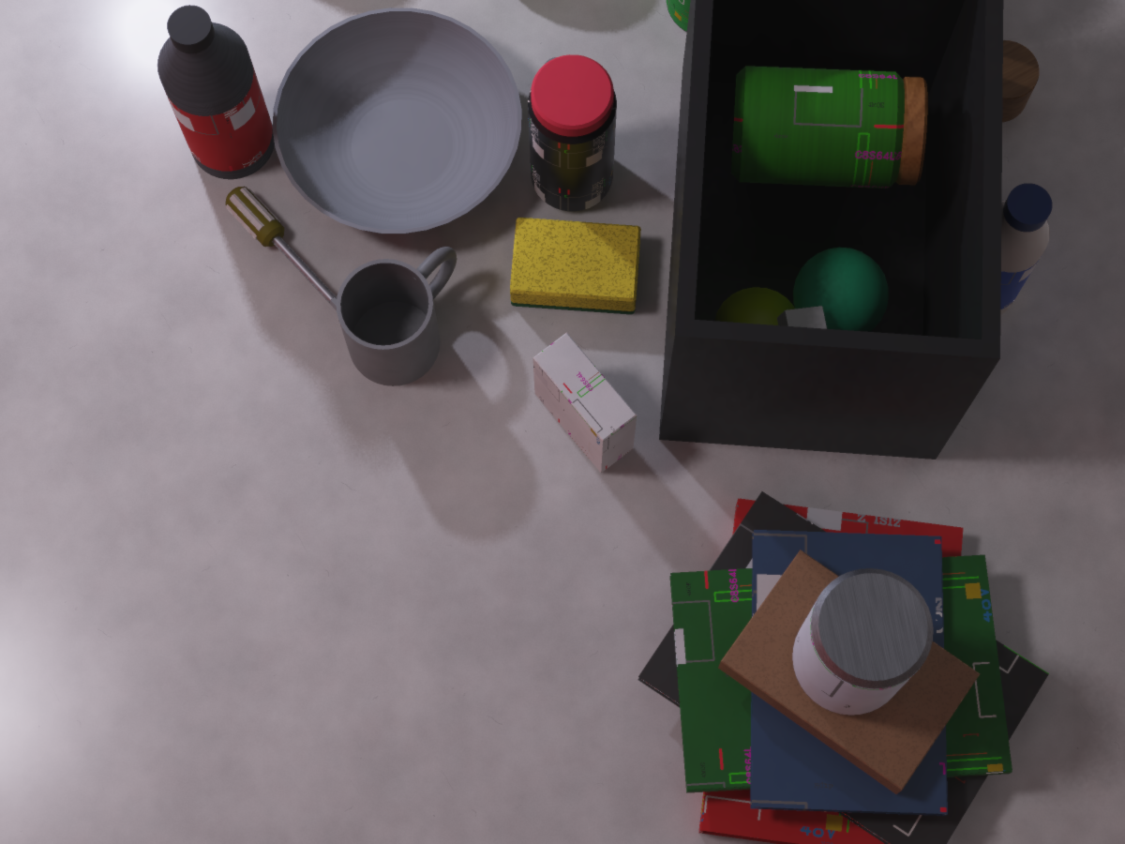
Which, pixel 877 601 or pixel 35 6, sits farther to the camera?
pixel 35 6

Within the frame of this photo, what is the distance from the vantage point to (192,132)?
4.600 feet

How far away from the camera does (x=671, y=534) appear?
1.39 m

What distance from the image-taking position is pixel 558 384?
1335mm

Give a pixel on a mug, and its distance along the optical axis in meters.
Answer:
[394,316], 1.432 meters

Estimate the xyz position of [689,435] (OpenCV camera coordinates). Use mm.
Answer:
(91, 10, 1392)

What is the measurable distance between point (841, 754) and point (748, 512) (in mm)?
182

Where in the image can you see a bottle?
[215,95]

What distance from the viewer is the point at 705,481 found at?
1398 millimetres

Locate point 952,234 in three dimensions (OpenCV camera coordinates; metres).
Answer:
(0.267, -0.128, 1.328)

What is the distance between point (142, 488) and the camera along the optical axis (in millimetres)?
1398

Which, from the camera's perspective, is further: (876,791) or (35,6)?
(35,6)

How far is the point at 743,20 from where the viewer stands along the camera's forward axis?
1.40 metres

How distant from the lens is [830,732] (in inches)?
49.78

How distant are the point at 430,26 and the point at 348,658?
1.567 feet

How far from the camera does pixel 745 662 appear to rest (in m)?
1.28

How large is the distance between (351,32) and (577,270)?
0.25 meters

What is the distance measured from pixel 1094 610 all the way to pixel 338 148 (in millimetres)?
649

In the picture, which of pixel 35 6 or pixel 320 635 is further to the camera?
pixel 35 6
